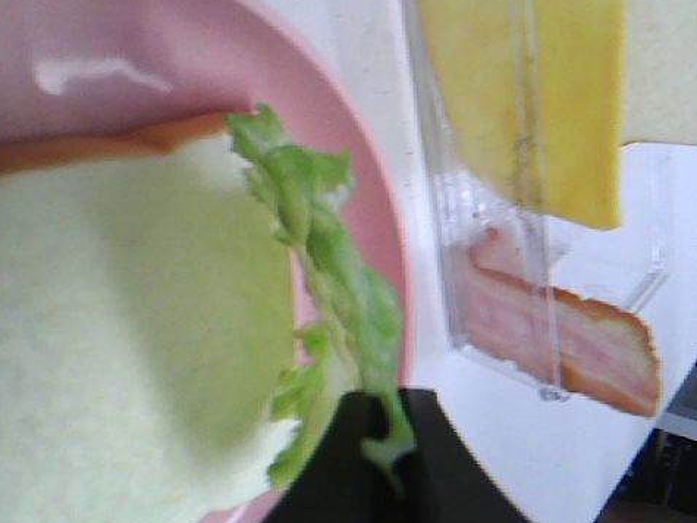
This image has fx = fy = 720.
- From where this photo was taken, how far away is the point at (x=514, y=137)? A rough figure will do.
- Approximately 25 centimeters.
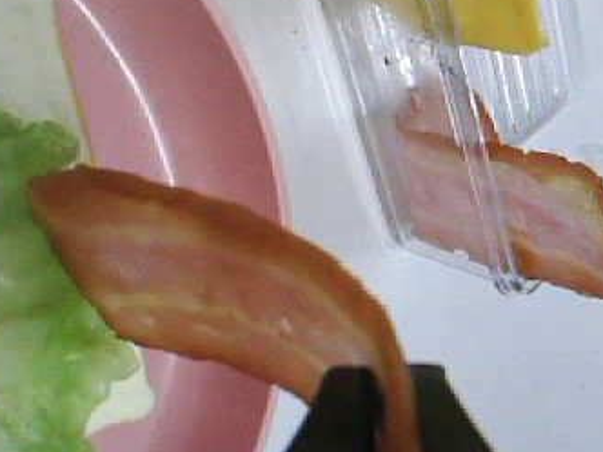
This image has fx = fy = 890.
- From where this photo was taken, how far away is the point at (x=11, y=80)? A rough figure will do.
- Approximately 18 centimeters.
